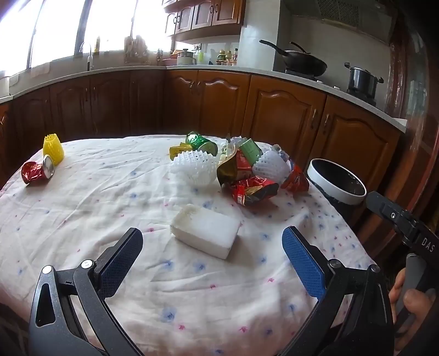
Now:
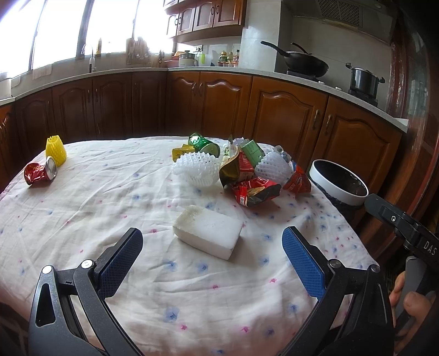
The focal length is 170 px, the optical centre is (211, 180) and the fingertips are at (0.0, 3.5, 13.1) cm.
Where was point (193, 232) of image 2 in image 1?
[190, 231]
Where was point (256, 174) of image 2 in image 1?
[254, 173]
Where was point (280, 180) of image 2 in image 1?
[278, 179]
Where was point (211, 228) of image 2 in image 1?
[209, 227]
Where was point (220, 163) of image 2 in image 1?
[218, 161]
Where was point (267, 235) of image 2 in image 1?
[264, 234]
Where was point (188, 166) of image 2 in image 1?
[185, 165]
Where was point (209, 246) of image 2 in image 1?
[206, 245]
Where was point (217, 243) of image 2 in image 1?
[215, 242]
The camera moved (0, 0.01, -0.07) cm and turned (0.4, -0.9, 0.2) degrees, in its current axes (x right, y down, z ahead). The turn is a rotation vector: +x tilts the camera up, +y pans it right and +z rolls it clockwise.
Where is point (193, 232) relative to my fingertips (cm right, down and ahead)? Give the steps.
In image 1: (190, 231)
Lens distortion: small
Corrected for the turn = (190, 231) rotated by (-0.4, 0.9, -0.2) degrees = (193, 232)
Parallax in x = 193 − 193 = 0 px, too small to triangulate
Depth by eye ≈ 19.2 cm
Right of the camera ≈ -2.2 cm
Down from the camera ≈ 6.2 cm
Offset = (right, down, depth) − fingertips = (-2.2, 6.2, 19.2) − (0.0, 3.5, 13.1) = (-2.2, 2.7, 6.1) cm
Between the fingers? no
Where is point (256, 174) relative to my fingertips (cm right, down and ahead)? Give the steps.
In image 1: (254, 173)
Lens distortion: small
Corrected for the turn = (254, 173) rotated by (-0.4, 0.9, -0.2) degrees = (257, 174)
Parallax in x = 257 − 256 = 1 px, too small to triangulate
Depth by eye ≈ 31.0 cm
Right of the camera ≈ 8.5 cm
Down from the camera ≈ -1.1 cm
Offset = (right, down, depth) − fingertips = (8.5, -1.1, 31.0) − (0.0, 3.5, 13.1) = (8.5, -4.6, 17.9) cm
Between the fingers? no
